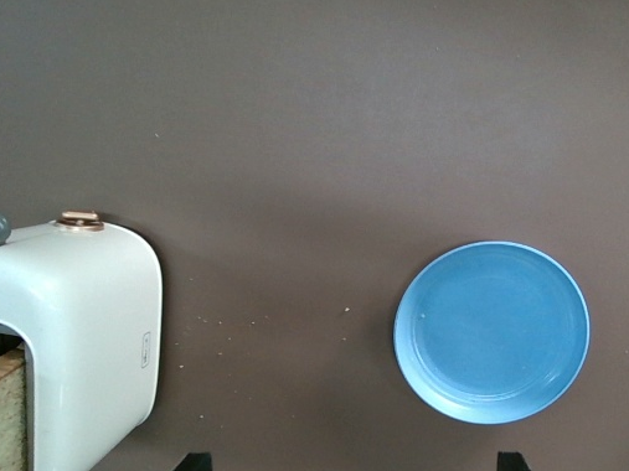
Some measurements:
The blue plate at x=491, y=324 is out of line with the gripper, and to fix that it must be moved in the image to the left.
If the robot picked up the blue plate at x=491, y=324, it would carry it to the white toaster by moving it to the left in the frame.
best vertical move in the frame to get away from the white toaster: down
